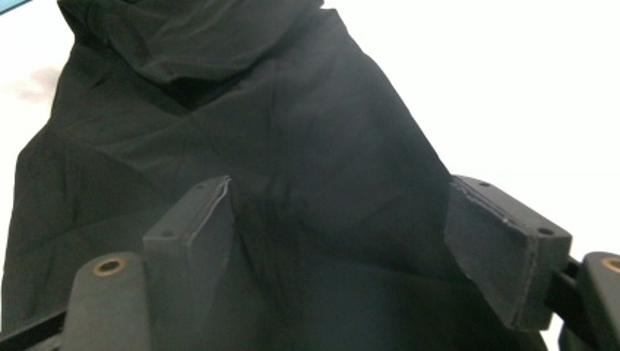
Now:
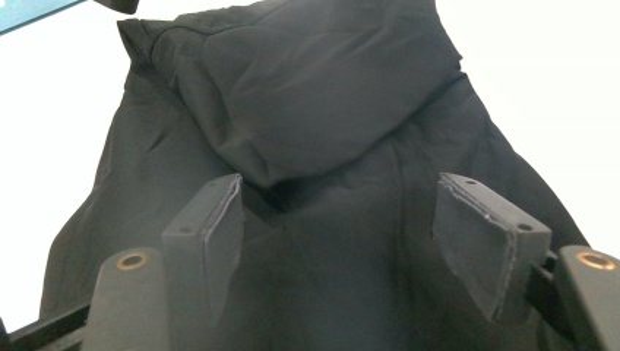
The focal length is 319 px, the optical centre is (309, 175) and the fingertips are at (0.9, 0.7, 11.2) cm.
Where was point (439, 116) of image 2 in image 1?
[311, 39]
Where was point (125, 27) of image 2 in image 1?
[64, 5]
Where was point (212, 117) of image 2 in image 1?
[135, 52]
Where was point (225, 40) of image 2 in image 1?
[146, 4]
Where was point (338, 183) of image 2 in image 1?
[237, 89]
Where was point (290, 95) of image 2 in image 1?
[199, 38]
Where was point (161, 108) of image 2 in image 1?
[100, 65]
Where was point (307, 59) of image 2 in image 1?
[211, 11]
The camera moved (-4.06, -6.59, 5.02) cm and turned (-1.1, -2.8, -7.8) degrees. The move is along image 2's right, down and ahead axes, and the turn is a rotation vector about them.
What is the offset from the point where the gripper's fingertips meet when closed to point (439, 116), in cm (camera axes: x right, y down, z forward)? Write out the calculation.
In image 1: (311, 39)
Lens distortion: small
Without the rotation = (311, 39) rotated by (1.1, 2.8, 7.8) degrees = (346, 34)
Shift in x = 346 - 439 = -93 px
Pixels from centre = 346 - 309 = 37 px
Depth = (focal length * move right - pixels from centre * move ahead) / shift = (319 * (-4.06) - 37 * 5.02) / (-93) = (-1295.14 - 185.74) / (-93) = -1480.88 / (-93) = 15.9 cm
Right of the camera = (x - centre x) * depth / focal length = (439 - 309) * 15.9 / 319 = 6.5 cm
Down from the camera = (y - centre y) * depth / focal length = (116 - 175) * 15.9 / 319 = -2.9 cm
Offset = (right, down, depth) - fingertips = (6.5, -2.9, 15.9) - (0.9, 0.7, 11.2) = (5.6, -3.6, 4.7) cm
Would the fingertips close on that exact spot? no
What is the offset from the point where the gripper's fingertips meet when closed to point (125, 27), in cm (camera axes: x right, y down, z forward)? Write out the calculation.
In image 1: (64, 5)
Lens distortion: small
Without the rotation = (64, 5) rotated by (1.1, 2.8, 7.8) degrees = (110, -27)
Shift in y = -27 - 27 = -54 px
Pixels from centre = -27 - 175 = -202 px
Depth = (focal length * move down - pixels from centre * move ahead) / shift = (319 * (-6.59) - (-202) * 5.02) / (-54) = (-2102.21 - (-1014.04)) / (-54) = -1088.17 / (-54) = 20.2 cm
Right of the camera ≈ -11.8 cm
Down from the camera ≈ -9.5 cm
Offset = (right, down, depth) - fingertips = (-11.8, -9.5, 20.2) - (0.9, 0.7, 11.2) = (-12.7, -10.2, 9.0) cm
Would the fingertips close on that exact spot? no
